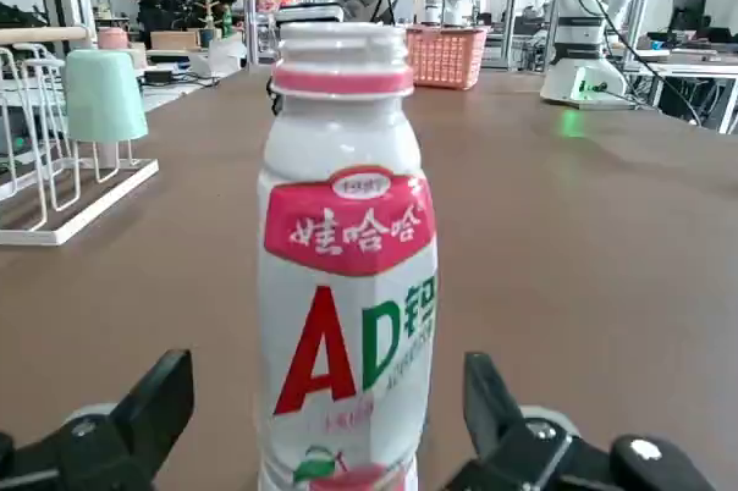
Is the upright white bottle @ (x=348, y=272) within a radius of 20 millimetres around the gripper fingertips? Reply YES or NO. NO
